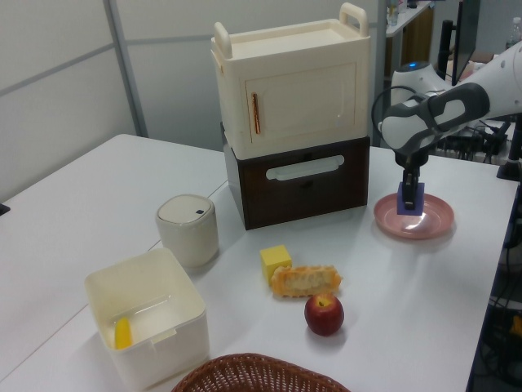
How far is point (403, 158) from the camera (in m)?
1.134
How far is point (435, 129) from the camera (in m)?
0.884
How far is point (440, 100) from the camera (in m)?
0.853
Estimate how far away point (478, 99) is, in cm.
79.3
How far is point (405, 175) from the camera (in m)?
1.152
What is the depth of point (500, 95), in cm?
77.8
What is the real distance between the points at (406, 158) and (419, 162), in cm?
3.1
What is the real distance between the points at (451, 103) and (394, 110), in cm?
14.2
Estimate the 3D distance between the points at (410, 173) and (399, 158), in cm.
4.3
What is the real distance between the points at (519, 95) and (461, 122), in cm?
10.7
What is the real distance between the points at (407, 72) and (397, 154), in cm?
20.4
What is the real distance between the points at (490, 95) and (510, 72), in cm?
4.6
